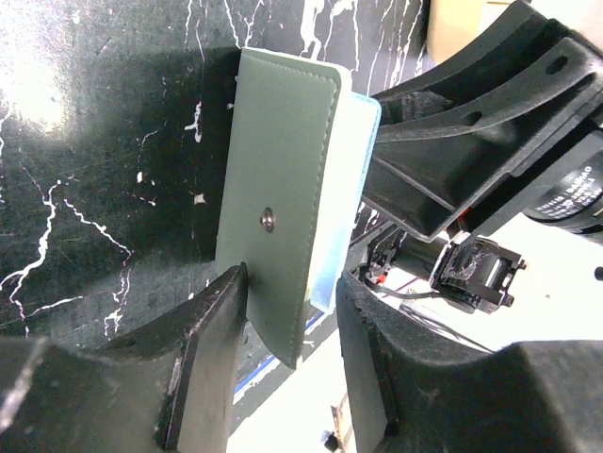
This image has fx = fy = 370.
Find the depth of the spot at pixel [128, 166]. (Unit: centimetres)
Somewhere near 13.0 centimetres.
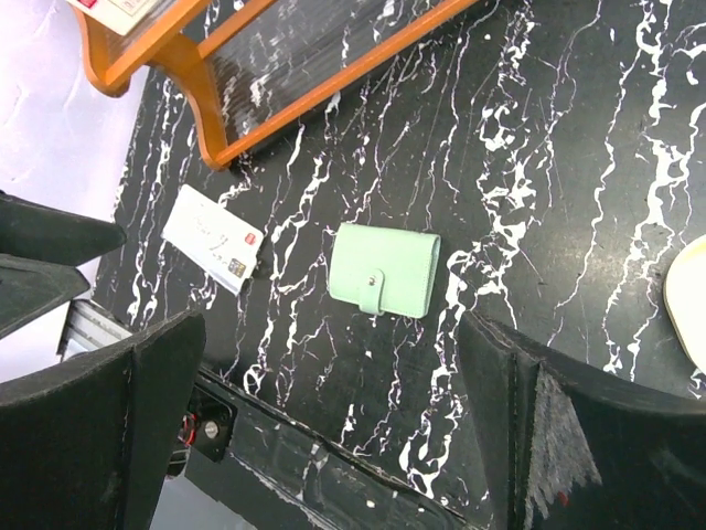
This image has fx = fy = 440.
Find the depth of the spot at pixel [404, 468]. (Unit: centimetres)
Somewhere near 38.9 centimetres.
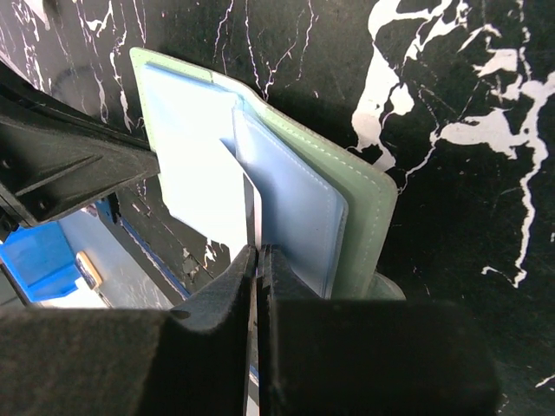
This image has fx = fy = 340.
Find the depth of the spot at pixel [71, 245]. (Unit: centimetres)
Somewhere near 71.8 centimetres.
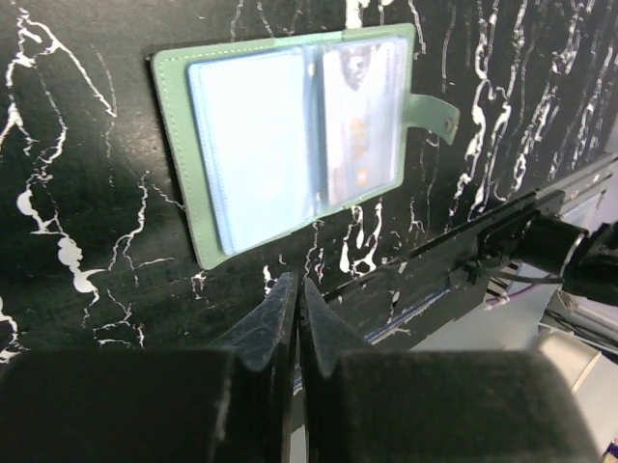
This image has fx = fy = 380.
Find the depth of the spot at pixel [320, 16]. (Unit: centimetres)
Somewhere near 18.8 centimetres.
